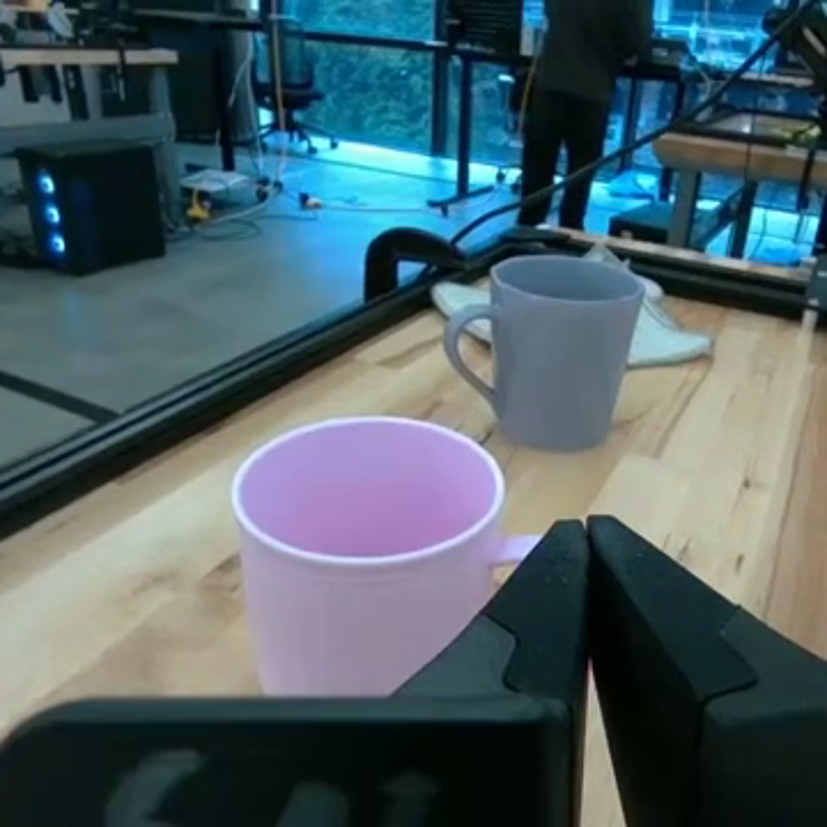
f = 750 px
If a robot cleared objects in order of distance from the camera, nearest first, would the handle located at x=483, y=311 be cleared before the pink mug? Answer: no
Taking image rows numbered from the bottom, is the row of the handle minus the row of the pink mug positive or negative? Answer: positive
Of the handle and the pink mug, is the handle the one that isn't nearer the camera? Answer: yes
